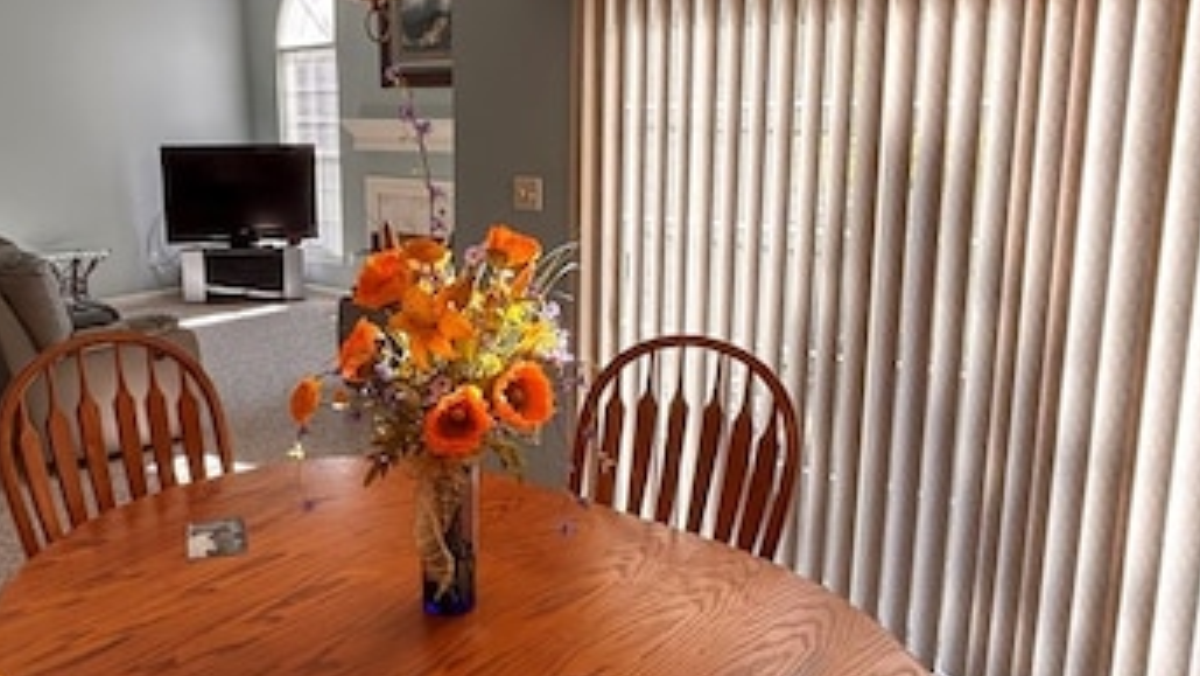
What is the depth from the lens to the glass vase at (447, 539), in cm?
135.1
